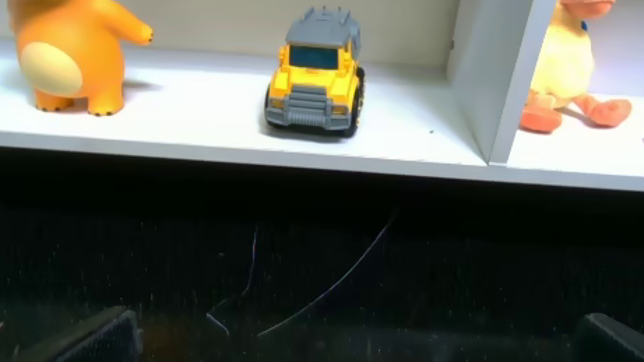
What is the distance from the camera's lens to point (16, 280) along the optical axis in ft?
1.02

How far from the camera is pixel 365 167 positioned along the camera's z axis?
304mm

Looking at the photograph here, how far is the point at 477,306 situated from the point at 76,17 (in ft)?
1.07

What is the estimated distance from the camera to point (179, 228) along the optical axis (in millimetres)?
367

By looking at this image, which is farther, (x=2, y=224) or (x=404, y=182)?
(x=404, y=182)

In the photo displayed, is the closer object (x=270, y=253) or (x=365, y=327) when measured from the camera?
(x=365, y=327)

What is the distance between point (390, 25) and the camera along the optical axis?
0.44 meters

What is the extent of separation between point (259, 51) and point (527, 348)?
35.7 centimetres

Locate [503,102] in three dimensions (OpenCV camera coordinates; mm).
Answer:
(111, -48, 276)

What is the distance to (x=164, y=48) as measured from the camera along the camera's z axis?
469mm

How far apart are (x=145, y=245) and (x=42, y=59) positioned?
145 mm

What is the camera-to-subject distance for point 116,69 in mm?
322

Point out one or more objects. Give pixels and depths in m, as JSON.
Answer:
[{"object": "fuzzy plush duck", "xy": [567, 48], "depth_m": 0.333}, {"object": "boxy hard-plastic yellow truck", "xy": [315, 76], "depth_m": 0.293}]

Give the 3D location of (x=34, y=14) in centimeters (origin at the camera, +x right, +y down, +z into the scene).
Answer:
(-17.8, -10.3, 28.6)

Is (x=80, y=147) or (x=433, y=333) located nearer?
(x=433, y=333)

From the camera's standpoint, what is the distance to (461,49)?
0.39m

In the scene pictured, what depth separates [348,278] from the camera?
32.7 centimetres

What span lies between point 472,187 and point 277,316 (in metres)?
0.24
